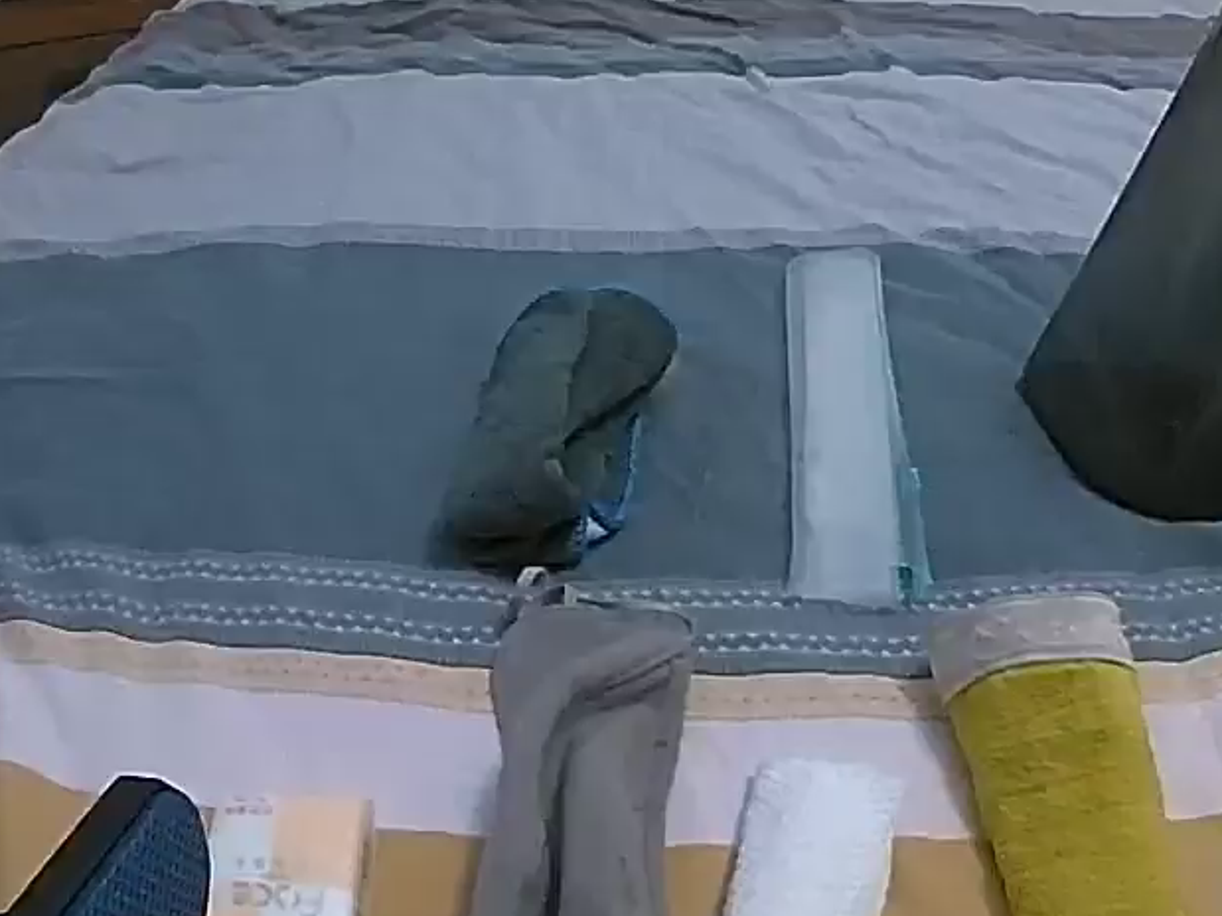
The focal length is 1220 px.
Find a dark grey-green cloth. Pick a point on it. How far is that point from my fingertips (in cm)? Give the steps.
Where the fingertips would meet: pixel (704, 755), depth ~ 13.1 cm
Dark grey-green cloth: pixel (555, 395), depth ~ 47.3 cm
Ahead = object depth - fingertip depth = 47.3 - 13.1 = 34.2 cm
Right of the fingertips ~ -5.9 cm
Down from the fingertips ~ -5.2 cm
Distance = sqrt(ahead**2 + right**2 + down**2) = sqrt(34.2**2 + (-5.9)**2 + (-5.2)**2) = 35.1 cm
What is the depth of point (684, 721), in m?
0.397
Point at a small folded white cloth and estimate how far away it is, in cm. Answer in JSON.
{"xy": [802, 899], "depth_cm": 33.4}
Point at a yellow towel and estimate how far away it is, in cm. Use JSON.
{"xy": [1094, 889], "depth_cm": 31.5}
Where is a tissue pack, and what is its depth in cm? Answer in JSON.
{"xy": [285, 909], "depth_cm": 31.5}
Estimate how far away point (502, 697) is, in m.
0.398
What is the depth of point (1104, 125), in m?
0.854
